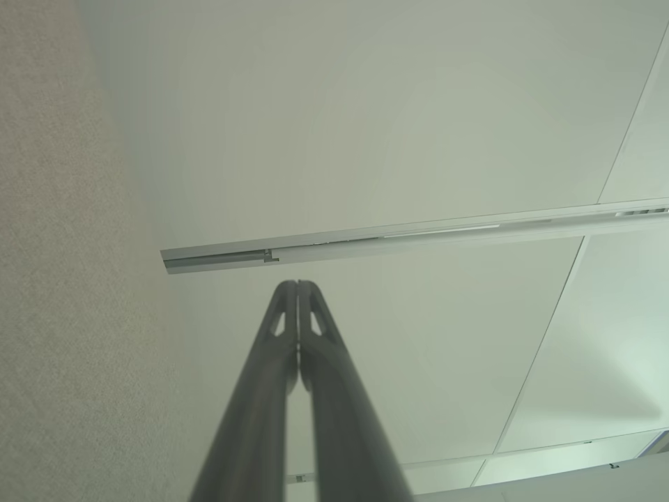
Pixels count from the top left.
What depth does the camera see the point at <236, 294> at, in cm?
~80.8 centimetres
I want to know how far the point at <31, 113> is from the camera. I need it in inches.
~7.6 inches
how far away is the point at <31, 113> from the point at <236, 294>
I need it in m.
~0.646 metres
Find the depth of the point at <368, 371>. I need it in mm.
~1004 millimetres
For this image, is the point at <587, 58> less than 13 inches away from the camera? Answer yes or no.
No
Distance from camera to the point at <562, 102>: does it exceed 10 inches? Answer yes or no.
Yes
